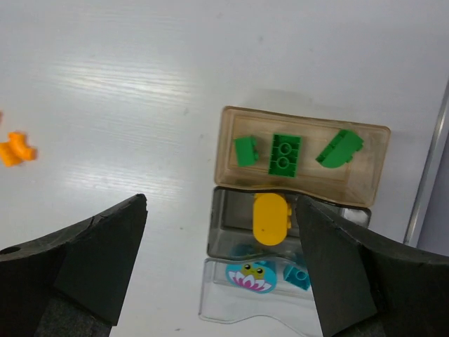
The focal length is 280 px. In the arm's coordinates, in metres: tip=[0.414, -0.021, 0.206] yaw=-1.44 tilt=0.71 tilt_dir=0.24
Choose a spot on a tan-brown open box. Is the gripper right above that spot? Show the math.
Tan-brown open box: at (226, 151)
Spot straight below the gripper: (241, 159)
Error right in the picture ~ -0.020 m
Error up in the picture ~ 0.006 m
Picture right, in the arm's axes = (cos(yaw), sin(yaw)) = (cos(-1.44), sin(-1.44)) = (0.130, -0.991)
Picture up, in the arm's axes = (-sin(yaw), cos(yaw)) = (0.991, 0.130)
Move = error right * picture right + error up * picture up = -0.020 * (0.130, -0.991) + 0.006 * (0.991, 0.130) = (0.003, 0.021) m
Target = tip + move = (0.414, -0.021) + (0.003, 0.021) = (0.417, 0.000) m
Length of the move = sqrt(0.003**2 + 0.021**2) = 0.021 m
Lined up (within 0.02 m)? 0.021 >= 0.02, so no
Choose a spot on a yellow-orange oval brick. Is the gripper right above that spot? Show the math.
Yellow-orange oval brick: at (270, 217)
Spot straight below the gripper: (241, 159)
Error right in the picture ~ 0.034 m
Error up in the picture ~ -0.067 m
Picture right, in the arm's axes = (cos(yaw), sin(yaw)) = (cos(-1.44), sin(-1.44)) = (0.130, -0.991)
Picture up, in the arm's axes = (-sin(yaw), cos(yaw)) = (0.991, 0.130)
Move = error right * picture right + error up * picture up = 0.034 * (0.130, -0.991) + (-0.067) * (0.991, 0.130) = (-0.062, -0.042) m
Target = tip + move = (0.414, -0.021) + (-0.062, -0.042) = (0.352, -0.063) m
Length of the move = sqrt((-0.062)**2 + (-0.042)**2) = 0.075 m
Lined up (within 0.02 m)? 0.075 >= 0.02, so no
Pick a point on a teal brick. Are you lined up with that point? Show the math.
Teal brick: at (298, 277)
Spot straight below the gripper: (241, 159)
Error right in the picture ~ 0.070 m
Error up in the picture ~ -0.145 m
Picture right, in the arm's axes = (cos(yaw), sin(yaw)) = (cos(-1.44), sin(-1.44)) = (0.130, -0.991)
Picture up, in the arm's axes = (-sin(yaw), cos(yaw)) = (0.991, 0.130)
Move = error right * picture right + error up * picture up = 0.070 * (0.130, -0.991) + (-0.145) * (0.991, 0.130) = (-0.135, -0.088) m
Target = tip + move = (0.414, -0.021) + (-0.135, -0.088) = (0.279, -0.109) m
Length of the move = sqrt((-0.135)**2 + (-0.088)**2) = 0.161 m
Lined up (within 0.02 m)? 0.161 >= 0.02, so no
